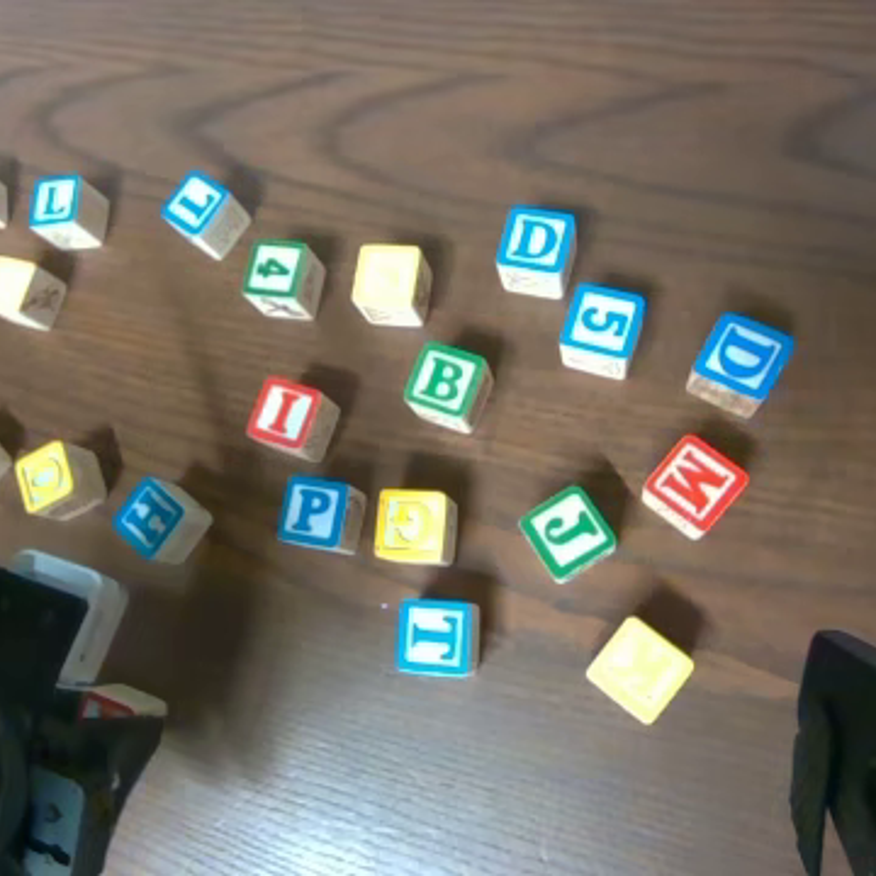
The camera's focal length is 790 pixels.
the yellow cube near <641, 667> left/right from fingers - 4.1 inches to the right
fingertips to the block near <697, 485> - 10.1 inches
remaining stroke from fingertips to the yellow cube near <641, 667> - 6.7 inches
